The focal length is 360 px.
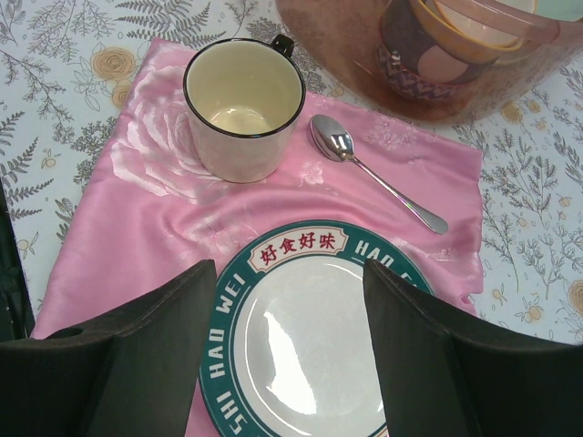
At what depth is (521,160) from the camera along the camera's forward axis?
402mm

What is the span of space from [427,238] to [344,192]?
3.58 inches

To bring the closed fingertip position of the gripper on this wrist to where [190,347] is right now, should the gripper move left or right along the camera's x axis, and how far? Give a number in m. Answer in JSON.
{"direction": "left", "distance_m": 0.030}

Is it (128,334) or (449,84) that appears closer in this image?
(128,334)

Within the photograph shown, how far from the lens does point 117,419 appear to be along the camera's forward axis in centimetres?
6.9

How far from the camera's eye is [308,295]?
298 mm

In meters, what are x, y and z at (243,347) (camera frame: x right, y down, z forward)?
(-0.037, 0.096, 0.274)

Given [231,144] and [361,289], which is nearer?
[231,144]

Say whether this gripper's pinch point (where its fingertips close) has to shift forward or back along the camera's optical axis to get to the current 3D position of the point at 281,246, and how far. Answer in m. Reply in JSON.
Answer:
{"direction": "forward", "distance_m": 0.148}

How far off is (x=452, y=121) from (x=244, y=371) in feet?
1.101

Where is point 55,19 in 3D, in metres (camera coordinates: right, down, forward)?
(-0.232, -0.199, 0.347)

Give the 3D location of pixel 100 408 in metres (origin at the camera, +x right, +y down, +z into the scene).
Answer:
(-0.034, 0.033, 0.063)

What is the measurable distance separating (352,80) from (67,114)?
282 millimetres

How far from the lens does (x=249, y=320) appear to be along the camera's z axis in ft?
0.922

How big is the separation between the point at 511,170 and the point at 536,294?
0.136 metres

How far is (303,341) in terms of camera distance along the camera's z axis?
286mm

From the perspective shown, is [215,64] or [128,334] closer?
[128,334]

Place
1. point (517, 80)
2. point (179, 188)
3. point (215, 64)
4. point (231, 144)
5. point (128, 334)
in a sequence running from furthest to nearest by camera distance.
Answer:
point (517, 80) > point (179, 188) > point (215, 64) > point (231, 144) > point (128, 334)

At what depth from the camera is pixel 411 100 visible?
1.200 feet

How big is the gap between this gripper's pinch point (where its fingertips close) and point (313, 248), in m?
0.158

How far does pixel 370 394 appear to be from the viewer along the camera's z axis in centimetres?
28.1

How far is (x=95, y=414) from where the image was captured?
63 millimetres

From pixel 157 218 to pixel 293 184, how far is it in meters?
0.123

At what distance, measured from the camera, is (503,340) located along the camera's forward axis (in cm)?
6.7

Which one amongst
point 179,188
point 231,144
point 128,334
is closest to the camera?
point 128,334

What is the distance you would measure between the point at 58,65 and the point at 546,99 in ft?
1.800

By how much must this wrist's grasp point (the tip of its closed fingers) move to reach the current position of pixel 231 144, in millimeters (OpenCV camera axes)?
(-41, -75, 104)
